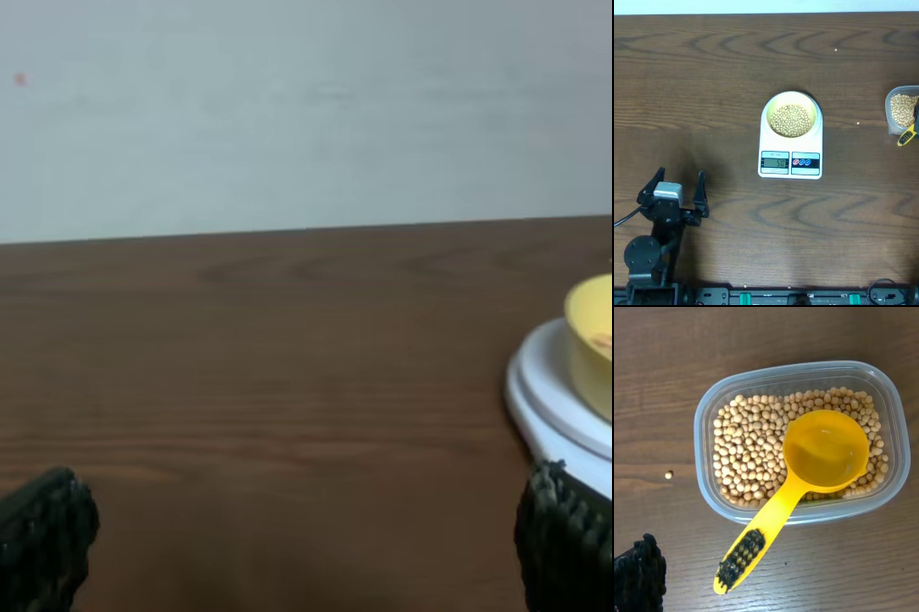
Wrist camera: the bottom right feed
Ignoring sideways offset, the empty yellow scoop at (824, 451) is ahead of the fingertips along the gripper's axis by 13.0 cm.
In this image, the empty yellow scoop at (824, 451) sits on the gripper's right.
